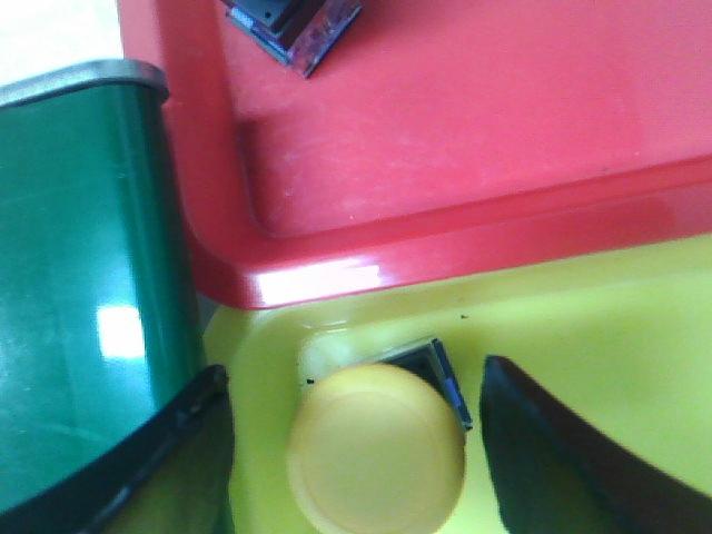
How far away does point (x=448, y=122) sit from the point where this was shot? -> 193 mm.
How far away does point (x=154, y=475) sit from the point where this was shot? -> 75 mm.
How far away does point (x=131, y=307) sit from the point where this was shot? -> 135 mm.
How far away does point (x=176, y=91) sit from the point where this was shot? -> 180 mm.
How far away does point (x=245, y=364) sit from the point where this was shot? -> 172 mm.
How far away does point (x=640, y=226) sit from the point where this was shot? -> 153 mm.
